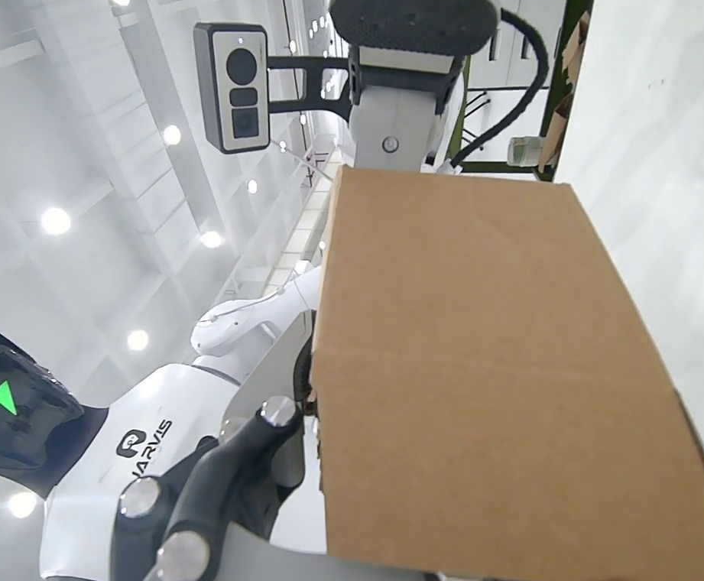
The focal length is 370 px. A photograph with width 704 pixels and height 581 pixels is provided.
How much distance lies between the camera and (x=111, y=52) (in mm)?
3814

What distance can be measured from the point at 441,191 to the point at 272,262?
6.362m

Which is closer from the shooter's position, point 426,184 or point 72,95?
point 426,184

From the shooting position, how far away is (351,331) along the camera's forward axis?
0.238ft

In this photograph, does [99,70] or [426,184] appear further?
[99,70]

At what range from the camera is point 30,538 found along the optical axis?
116.72 inches

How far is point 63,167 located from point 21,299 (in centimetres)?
142.6

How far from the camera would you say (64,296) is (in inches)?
142.89

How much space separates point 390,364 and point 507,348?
2.4 cm

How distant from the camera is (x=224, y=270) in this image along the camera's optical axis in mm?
5480

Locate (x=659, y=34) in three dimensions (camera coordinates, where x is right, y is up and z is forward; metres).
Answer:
(0.272, 0.227, 0.308)

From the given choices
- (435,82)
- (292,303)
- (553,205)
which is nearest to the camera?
(553,205)

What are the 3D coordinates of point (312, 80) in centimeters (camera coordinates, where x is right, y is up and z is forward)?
(-2.7, 13.9, 24.0)

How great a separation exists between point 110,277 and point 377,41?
4.888m

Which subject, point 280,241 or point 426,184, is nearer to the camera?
point 426,184

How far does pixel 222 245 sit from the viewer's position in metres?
5.394

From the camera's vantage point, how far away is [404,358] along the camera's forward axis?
69mm

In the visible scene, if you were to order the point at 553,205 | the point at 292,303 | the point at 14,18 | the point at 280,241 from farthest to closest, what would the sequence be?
the point at 280,241 > the point at 14,18 > the point at 292,303 > the point at 553,205

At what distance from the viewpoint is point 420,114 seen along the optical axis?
17.9cm

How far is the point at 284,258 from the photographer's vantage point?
6452 mm

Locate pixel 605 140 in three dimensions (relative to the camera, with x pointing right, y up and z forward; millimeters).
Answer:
(285, 170, 406)

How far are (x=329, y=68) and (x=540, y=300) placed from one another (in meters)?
0.225

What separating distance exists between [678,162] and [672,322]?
0.132 metres
